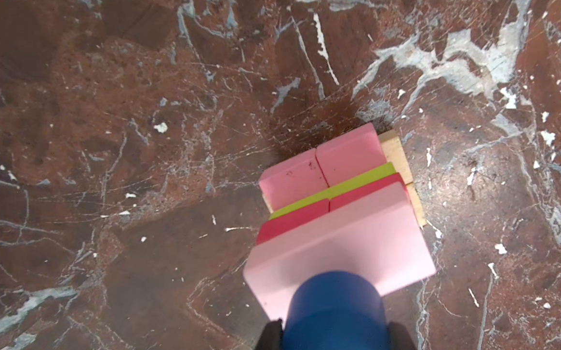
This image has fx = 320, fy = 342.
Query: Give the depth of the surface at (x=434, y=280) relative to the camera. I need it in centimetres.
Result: about 19.1 cm
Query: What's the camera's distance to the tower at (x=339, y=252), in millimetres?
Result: about 107 mm
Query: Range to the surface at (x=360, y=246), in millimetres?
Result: about 105 mm
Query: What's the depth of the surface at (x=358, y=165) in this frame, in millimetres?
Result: about 143 mm
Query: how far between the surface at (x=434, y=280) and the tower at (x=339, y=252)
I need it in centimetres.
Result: about 12.1 cm
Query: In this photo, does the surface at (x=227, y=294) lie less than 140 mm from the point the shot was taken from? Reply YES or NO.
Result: NO
